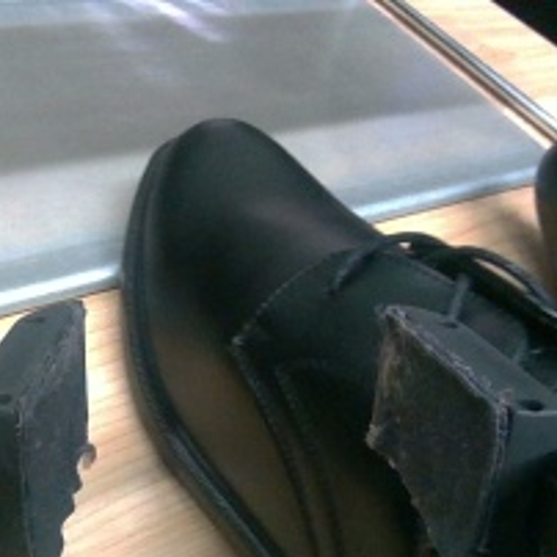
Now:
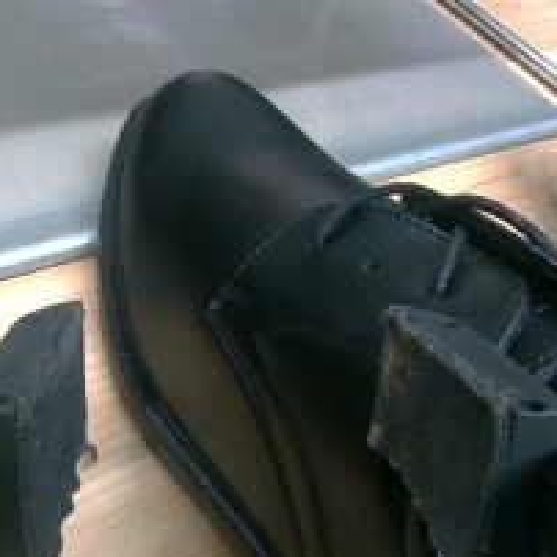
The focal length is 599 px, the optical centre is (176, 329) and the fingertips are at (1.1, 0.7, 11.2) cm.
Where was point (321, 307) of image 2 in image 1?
[338, 344]
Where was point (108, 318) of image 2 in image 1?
[132, 348]
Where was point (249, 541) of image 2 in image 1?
out of view
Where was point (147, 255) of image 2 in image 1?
[171, 290]
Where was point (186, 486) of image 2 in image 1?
[205, 508]
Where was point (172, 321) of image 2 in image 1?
[196, 354]
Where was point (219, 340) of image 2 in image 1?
[241, 374]
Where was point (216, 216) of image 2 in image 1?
[239, 256]
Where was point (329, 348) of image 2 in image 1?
[346, 382]
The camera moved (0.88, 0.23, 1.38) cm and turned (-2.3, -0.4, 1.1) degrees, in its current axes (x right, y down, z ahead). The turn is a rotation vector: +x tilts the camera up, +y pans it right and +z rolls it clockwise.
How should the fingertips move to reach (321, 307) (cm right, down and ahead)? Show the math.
Same point in image 1: (338, 344)
Lens distortion: small
With the camera's turn undone = (338, 344) rotated by (2.3, 0.4, -1.1) degrees = (343, 317)
Disparity in x = 343 - 321 = 22 px
Pixels from centre = 343 - 176 = 167 px
Depth = (focal length · move right - pixels from centre · move ahead) / disparity = (599 · 0.88 - 167 · 1.38) / 22 = (527.12 - 230.46) / 22 = 296.66 / 22 = 13.5 cm
Right of the camera = (x - centre x) · depth / focal length = (321 - 176) · 13.5 / 599 = 3.3 cm
Down from the camera = (y - centre y) · depth / focal length = (307 - 329) · 13.5 / 599 = -0.5 cm
Offset = (right, down, depth) - fingertips = (3.3, -0.5, 13.5) - (1.1, 0.7, 11.2) = (2.2, -1.2, 2.3) cm
Is that point where the fingertips would close? no
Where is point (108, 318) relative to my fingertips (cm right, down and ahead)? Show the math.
Same point in image 1: (132, 348)
Lens distortion: small
With the camera's turn undone = (132, 348) rotated by (2.3, 0.4, -1.1) degrees = (136, 325)
Disparity in x = 136 - 108 = 28 px
Pixels from centre = 136 - 176 = -40 px
Depth = (focal length · move right - pixels from centre · move ahead) / disparity = (599 · 0.88 - (-40) · 1.38) / 28 = (527.12 - (-55.2)) / 28 = 582.32 / 28 = 20.8 cm
Right of the camera = (x - centre x) · depth / focal length = (108 - 176) · 20.8 / 599 = -2.4 cm
Down from the camera = (y - centre y) · depth / focal length = (318 - 329) · 20.8 / 599 = -0.4 cm
Offset = (right, down, depth) - fingertips = (-2.4, -0.4, 20.8) - (1.1, 0.7, 11.2) = (-3.5, -1.1, 9.6) cm
Is that point where the fingertips would close? no
